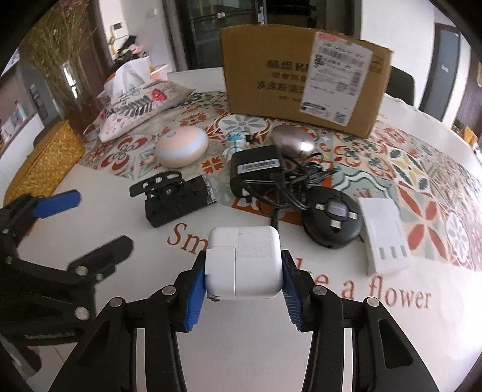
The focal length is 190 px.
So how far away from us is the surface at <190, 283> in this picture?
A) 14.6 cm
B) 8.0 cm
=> B
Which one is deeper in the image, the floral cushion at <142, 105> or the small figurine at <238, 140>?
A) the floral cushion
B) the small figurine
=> A
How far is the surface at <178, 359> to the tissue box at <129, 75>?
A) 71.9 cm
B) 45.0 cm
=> B
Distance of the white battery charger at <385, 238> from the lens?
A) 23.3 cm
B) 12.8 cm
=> B
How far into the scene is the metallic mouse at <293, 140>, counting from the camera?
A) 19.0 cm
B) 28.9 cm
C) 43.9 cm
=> A
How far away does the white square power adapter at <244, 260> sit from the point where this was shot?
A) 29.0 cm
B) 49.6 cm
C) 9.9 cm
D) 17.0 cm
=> C
